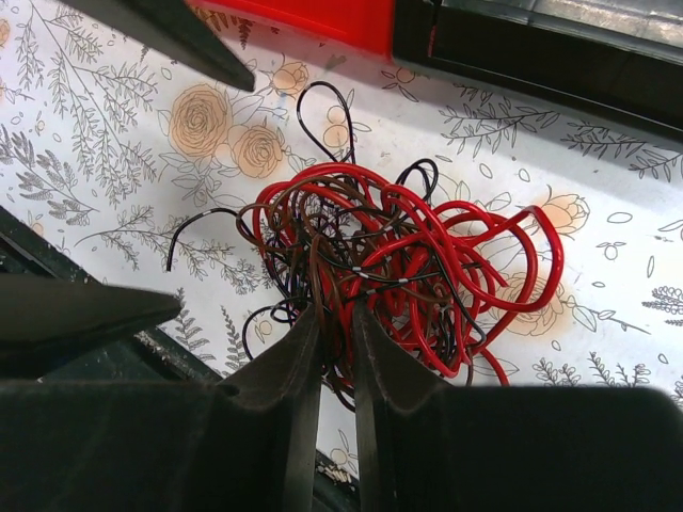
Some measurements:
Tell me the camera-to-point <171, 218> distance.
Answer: 23.3cm
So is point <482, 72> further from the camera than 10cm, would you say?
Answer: yes
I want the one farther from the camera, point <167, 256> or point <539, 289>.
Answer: point <167, 256>
